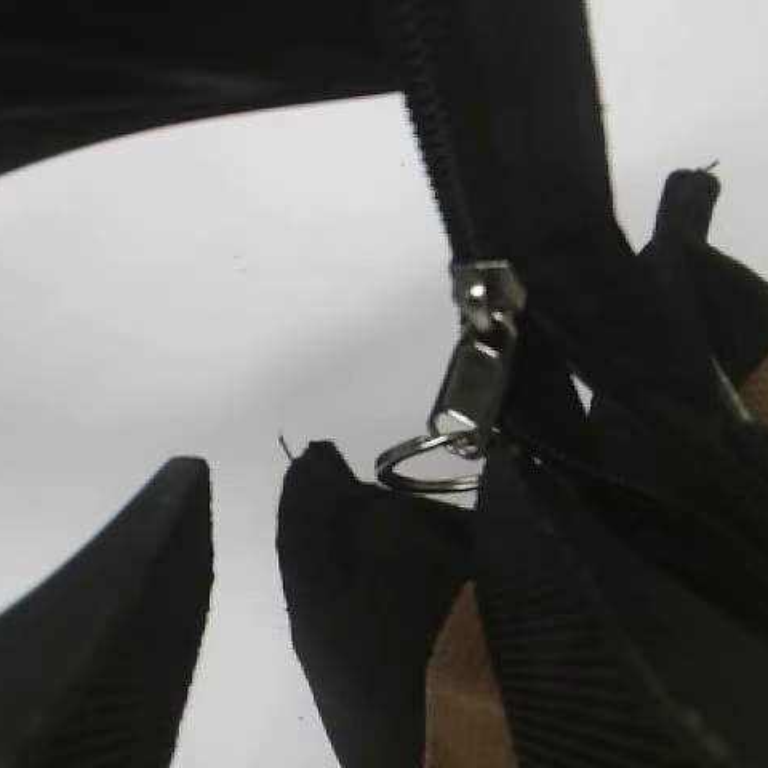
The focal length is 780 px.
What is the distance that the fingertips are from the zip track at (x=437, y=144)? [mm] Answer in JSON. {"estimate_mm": 58}
